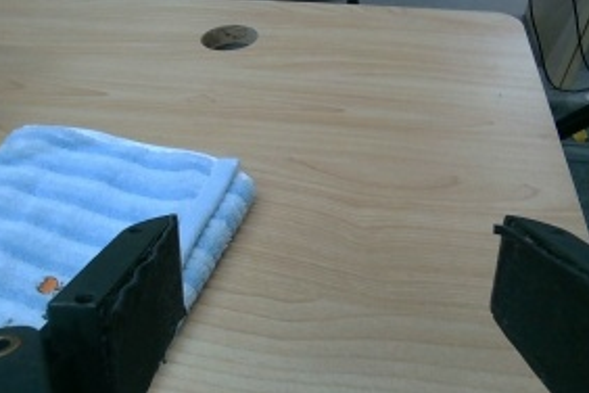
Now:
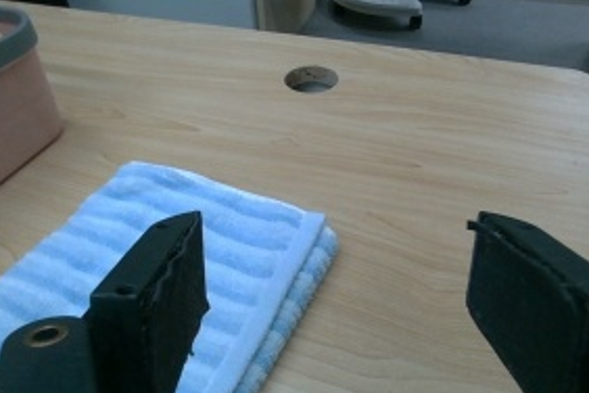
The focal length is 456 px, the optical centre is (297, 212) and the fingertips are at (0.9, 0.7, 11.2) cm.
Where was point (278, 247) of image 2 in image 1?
[187, 196]
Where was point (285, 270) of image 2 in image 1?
[194, 218]
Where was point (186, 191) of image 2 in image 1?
[87, 150]
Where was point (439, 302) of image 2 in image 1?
[367, 239]
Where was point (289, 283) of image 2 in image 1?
[198, 231]
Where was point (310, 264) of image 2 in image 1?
[222, 210]
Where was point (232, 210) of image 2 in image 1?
[137, 164]
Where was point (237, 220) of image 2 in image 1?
[142, 174]
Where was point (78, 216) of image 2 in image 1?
out of view
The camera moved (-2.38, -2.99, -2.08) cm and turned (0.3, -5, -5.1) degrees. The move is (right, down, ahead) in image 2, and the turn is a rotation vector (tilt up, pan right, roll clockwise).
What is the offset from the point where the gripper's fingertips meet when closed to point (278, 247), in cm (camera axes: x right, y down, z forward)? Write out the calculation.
In image 1: (187, 196)
Lens distortion: small
Without the rotation = (187, 196) rotated by (-0.3, 5, 5.1) degrees = (230, 191)
Disparity in y = 191 - 247 = -56 px
Pixels from centre = 191 - 212 = -21 px
Depth = (focal length * move down - pixels from centre * move ahead) / disparity = (456 * (-2.99) - (-21) * (-2.08)) / (-56) = (-1363.44 - 43.68) / (-56) = -1407.12 / (-56) = 25.1 cm
Right of the camera = (x - centre x) * depth / focal length = (278 - 297) * 25.1 / 456 = -1.0 cm
Down from the camera = (y - centre y) * depth / focal length = (247 - 212) * 25.1 / 456 = 1.9 cm
From the fingertips = (right, down, depth) - fingertips = (-1.0, 1.9, 25.1) - (0.9, 0.7, 11.2) = (-1.9, 1.2, 13.9) cm
Is that point where the fingertips would close? no
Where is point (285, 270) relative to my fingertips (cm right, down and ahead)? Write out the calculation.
In image 1: (194, 218)
Lens distortion: small
Without the rotation = (194, 218) rotated by (-0.3, 5, 5.1) degrees = (235, 213)
Disparity in y = 213 - 270 = -57 px
Pixels from centre = 213 - 212 = 1 px
Depth = (focal length * move down - pixels from centre * move ahead) / disparity = (456 * (-2.99) - 1 * (-2.08)) / (-57) = (-1363.44 - (-2.08)) / (-57) = -1361.36 / (-57) = 23.9 cm
Right of the camera = (x - centre x) * depth / focal length = (285 - 297) * 23.9 / 456 = -0.6 cm
Down from the camera = (y - centre y) * depth / focal length = (270 - 212) * 23.9 / 456 = 3.0 cm
From the fingertips = (right, down, depth) - fingertips = (-0.6, 3.0, 23.9) - (0.9, 0.7, 11.2) = (-1.5, 2.3, 12.7) cm
Is that point where the fingertips would close? no
